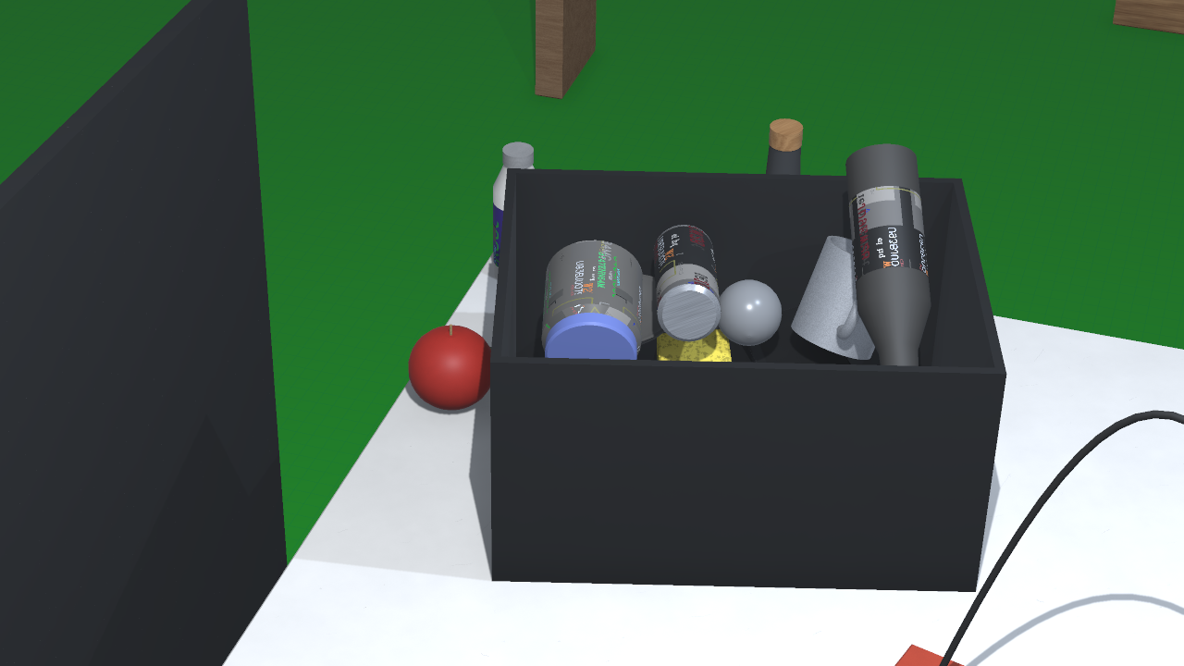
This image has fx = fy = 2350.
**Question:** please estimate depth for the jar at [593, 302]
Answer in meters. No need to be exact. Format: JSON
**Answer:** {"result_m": 1.9}

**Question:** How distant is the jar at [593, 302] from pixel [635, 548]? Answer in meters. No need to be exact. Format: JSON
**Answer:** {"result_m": 0.2}

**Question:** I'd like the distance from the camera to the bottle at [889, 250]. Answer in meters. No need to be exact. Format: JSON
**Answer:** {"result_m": 1.9}

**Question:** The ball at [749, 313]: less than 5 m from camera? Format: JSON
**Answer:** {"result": true}

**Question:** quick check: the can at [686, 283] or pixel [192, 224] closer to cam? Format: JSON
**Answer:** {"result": "can at [686, 283]"}

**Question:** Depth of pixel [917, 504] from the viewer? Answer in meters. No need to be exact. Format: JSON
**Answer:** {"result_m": 1.9}

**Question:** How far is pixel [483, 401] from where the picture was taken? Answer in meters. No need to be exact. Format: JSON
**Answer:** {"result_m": 2.2}

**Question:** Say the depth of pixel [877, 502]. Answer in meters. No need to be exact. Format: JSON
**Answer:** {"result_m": 1.9}

